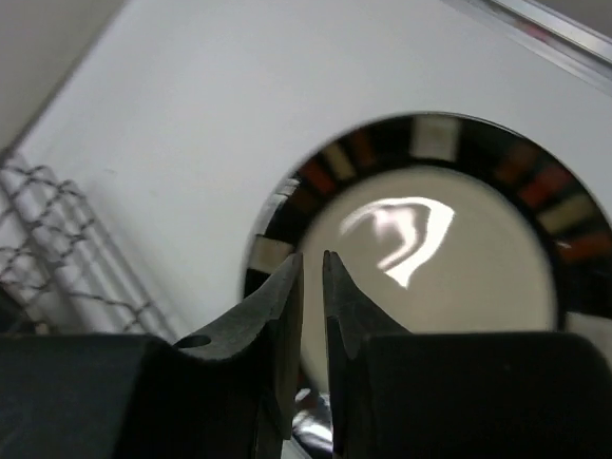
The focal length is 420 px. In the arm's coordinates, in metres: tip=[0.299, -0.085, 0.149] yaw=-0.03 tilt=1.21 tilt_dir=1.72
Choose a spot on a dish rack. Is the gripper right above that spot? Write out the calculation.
Dish rack: at (64, 280)
Spot straight below the gripper: (408, 291)
Offset right in the image ≈ -0.329 m
Offset up in the image ≈ 0.027 m
Image right, in the arm's axes = (cos(yaw), sin(yaw)) = (cos(-0.03), sin(-0.03)) = (1.000, -0.030)
Image up, in the arm's axes = (-sin(yaw), cos(yaw)) = (0.030, 1.000)
Move = offset right × image right + offset up × image up = -0.329 × (1.000, -0.030) + 0.027 × (0.030, 1.000) = (-0.328, 0.037) m
Goal = tip + move = (0.299, -0.085) + (-0.328, 0.037) = (-0.029, -0.048) m
Distance to move = √((-0.328)² + 0.037²) = 0.330 m
Lined up (within 0.02 m)? 0.330 ≥ 0.02, so no
